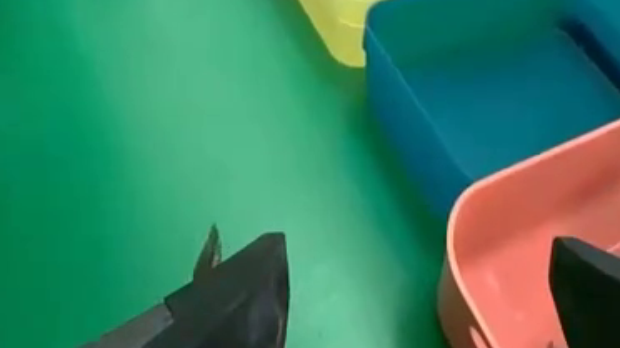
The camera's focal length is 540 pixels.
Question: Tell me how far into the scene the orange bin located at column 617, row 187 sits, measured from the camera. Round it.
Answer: About 30cm.

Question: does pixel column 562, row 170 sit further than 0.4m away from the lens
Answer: No.

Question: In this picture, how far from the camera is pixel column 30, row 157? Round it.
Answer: About 31cm.

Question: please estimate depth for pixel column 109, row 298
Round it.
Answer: About 28cm.

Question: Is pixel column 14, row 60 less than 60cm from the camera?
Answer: Yes.

